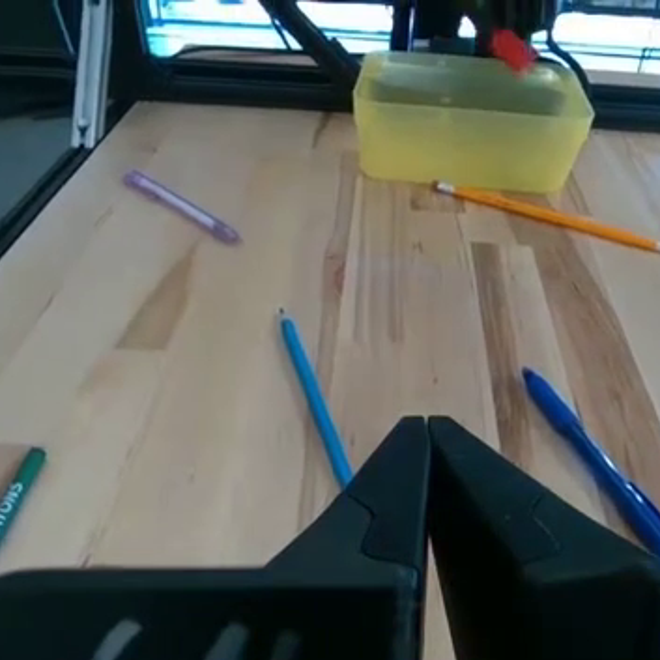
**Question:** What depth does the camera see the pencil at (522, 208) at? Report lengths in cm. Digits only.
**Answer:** 46.5

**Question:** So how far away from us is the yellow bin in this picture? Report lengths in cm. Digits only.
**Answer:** 45.8

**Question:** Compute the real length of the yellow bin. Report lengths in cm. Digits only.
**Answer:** 17.9

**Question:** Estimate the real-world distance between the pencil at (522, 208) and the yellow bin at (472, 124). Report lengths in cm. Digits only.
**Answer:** 7.4

